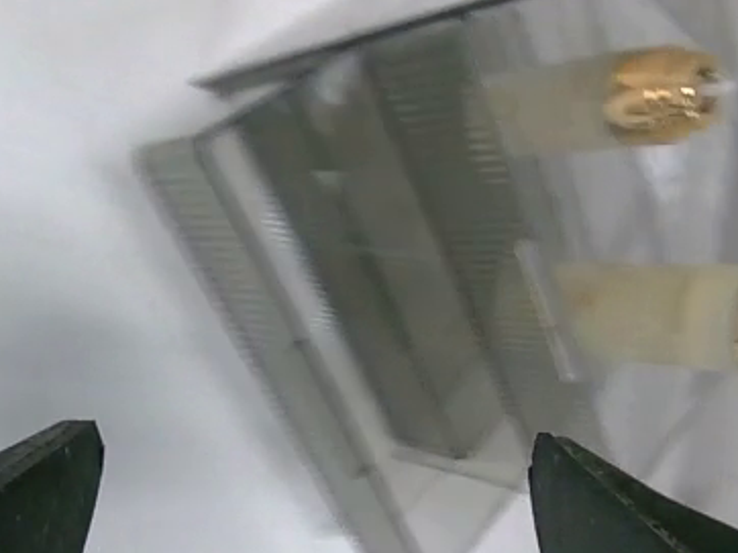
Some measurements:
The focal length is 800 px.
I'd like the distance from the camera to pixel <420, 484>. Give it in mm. 495mm.
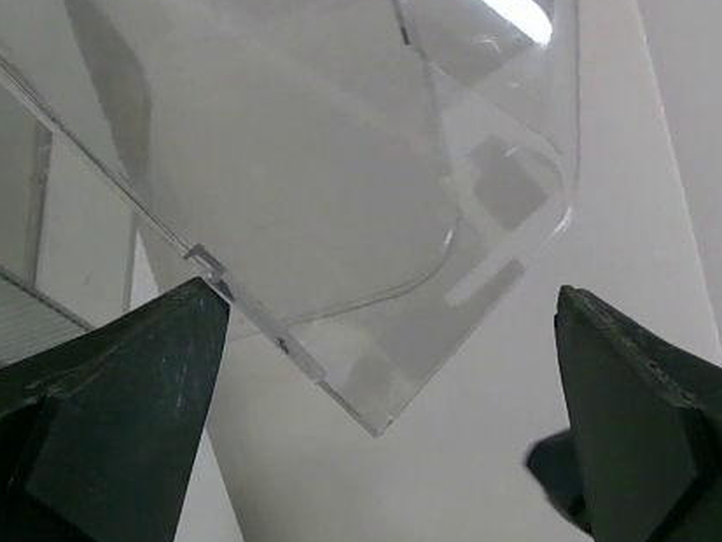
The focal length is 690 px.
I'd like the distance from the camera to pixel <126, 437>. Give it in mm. 105mm.
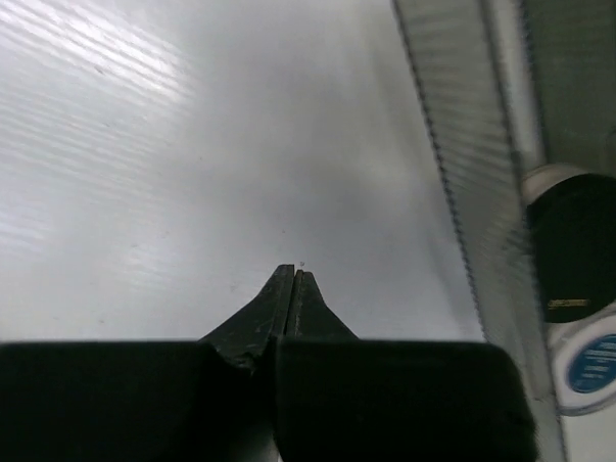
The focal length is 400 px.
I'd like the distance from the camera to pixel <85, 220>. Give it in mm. 192mm.
